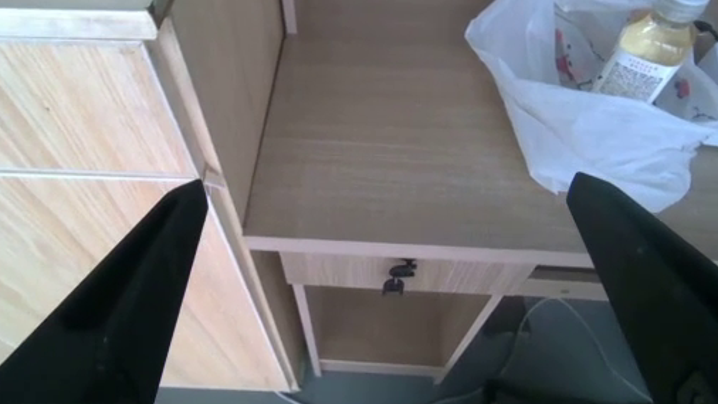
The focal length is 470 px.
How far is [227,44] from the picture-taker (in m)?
0.391

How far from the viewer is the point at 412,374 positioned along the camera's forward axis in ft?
3.438

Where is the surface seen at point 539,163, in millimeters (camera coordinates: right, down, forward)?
(176, -37, 476)

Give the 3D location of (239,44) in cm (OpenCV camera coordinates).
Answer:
(-10.9, -14.1, 42.8)

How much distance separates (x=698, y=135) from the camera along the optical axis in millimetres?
451

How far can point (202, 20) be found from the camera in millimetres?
328

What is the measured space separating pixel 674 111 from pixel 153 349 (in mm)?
605

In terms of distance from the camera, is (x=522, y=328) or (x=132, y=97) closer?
(x=132, y=97)

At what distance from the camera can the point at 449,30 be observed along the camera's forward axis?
660 mm

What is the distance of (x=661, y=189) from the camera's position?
0.455m

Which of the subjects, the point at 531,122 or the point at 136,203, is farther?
the point at 531,122

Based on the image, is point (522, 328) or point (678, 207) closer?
point (678, 207)

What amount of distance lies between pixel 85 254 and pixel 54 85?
24.5cm

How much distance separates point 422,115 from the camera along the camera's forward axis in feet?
1.847

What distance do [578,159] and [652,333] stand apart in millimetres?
407

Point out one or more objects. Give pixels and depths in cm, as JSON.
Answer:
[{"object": "counter", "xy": [385, 160], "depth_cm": 52.1}]

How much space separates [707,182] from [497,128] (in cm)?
22.4

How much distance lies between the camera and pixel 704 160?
540 millimetres
